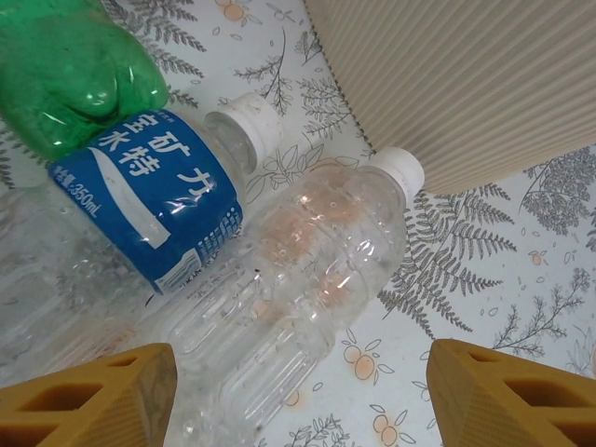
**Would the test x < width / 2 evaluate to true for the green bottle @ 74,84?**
yes

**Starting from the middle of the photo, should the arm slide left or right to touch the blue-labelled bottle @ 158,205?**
left

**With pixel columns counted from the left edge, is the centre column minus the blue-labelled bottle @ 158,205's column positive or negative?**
positive

